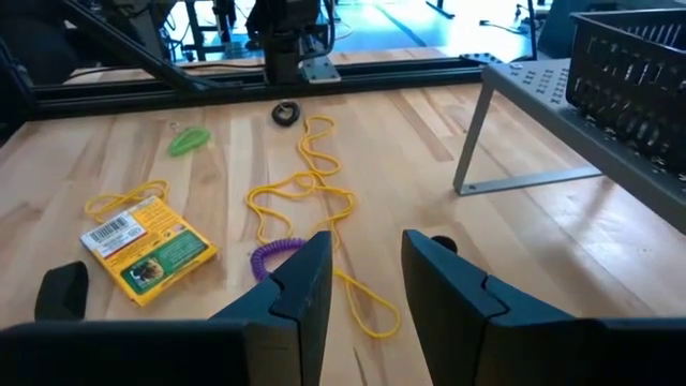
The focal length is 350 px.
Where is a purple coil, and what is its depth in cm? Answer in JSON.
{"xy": [286, 245], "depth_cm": 30.8}
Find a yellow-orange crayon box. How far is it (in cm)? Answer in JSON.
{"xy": [146, 246], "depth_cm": 29.7}
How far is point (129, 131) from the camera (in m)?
0.461
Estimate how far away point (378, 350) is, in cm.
24.5
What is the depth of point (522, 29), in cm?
355.7
